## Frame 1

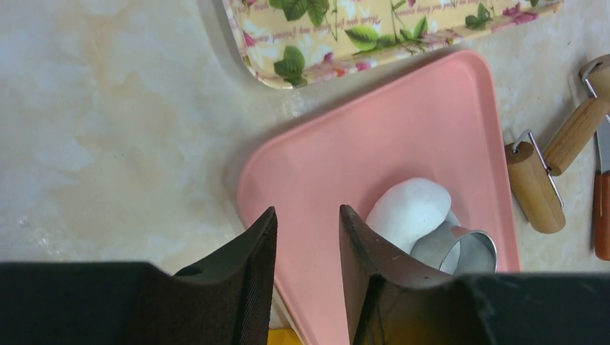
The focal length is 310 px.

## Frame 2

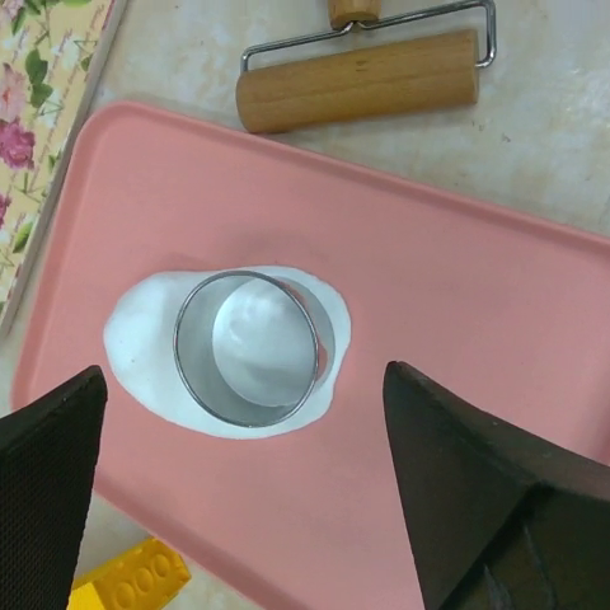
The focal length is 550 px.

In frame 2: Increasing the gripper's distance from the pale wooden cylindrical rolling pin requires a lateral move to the left.
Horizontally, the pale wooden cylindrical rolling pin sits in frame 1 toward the right.
